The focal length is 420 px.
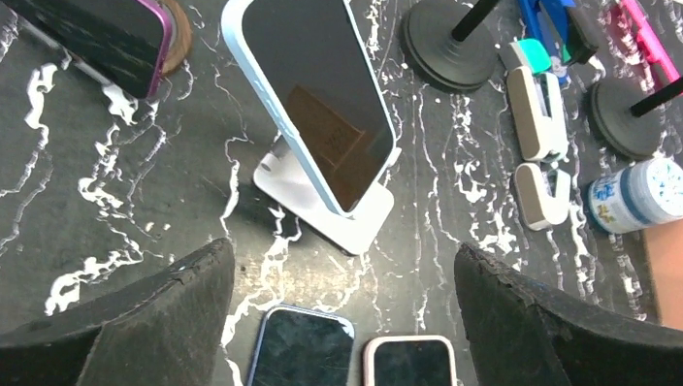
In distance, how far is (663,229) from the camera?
0.451 m

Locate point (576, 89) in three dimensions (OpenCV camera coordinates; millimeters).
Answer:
(289, -127, 509)

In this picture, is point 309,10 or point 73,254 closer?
point 309,10

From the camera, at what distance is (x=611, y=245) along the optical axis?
44.7cm

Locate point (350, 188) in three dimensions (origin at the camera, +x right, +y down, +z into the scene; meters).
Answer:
(0.006, -0.003, 0.272)

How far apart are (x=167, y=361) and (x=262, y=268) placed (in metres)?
0.225

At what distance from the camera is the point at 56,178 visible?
29.1 centimetres

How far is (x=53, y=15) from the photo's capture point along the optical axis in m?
0.285

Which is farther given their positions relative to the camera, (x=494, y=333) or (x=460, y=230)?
(x=460, y=230)

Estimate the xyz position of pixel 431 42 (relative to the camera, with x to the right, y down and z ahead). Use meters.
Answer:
(0.091, -0.152, 0.424)

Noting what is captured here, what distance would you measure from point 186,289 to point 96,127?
0.849 ft

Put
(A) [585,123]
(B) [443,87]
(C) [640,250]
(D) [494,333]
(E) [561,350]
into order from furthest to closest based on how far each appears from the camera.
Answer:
(A) [585,123], (C) [640,250], (B) [443,87], (D) [494,333], (E) [561,350]

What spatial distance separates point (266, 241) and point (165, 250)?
2.85 inches

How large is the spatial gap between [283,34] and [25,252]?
0.731 ft

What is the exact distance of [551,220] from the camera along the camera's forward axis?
0.394m

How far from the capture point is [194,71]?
1.150 ft

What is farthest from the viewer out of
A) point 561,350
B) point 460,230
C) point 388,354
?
point 460,230

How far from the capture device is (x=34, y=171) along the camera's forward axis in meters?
0.288

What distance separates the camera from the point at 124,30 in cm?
27.1

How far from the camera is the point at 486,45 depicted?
0.451 meters

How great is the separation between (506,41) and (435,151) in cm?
19.5

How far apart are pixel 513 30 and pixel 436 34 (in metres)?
0.139

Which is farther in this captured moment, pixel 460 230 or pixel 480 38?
pixel 480 38
